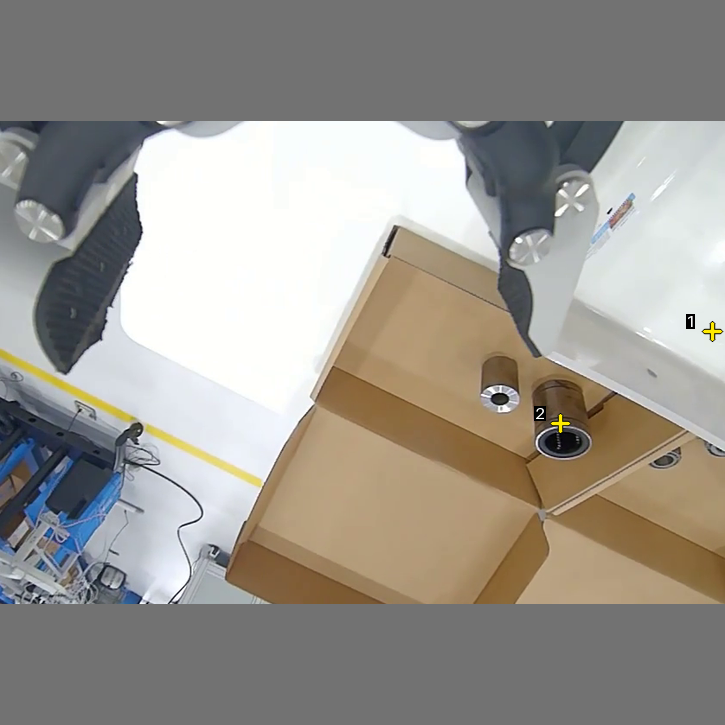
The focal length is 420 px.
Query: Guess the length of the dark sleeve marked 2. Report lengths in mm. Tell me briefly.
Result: Around 84 millimeters long.
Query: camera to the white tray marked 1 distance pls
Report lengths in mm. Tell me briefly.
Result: Looks like 360 millimeters.
